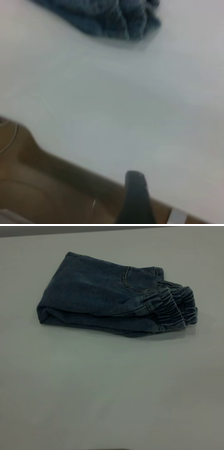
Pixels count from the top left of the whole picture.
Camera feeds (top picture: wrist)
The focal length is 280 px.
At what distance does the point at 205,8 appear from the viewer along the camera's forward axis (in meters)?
0.485

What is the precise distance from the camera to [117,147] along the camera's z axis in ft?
1.387

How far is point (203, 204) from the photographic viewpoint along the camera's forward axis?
375mm

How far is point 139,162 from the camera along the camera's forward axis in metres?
0.412

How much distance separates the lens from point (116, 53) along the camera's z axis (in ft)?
1.519

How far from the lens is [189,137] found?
1.340 ft

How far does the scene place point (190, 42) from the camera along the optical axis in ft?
1.530

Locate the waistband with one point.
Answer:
(111, 16)

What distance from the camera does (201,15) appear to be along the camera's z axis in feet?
1.577
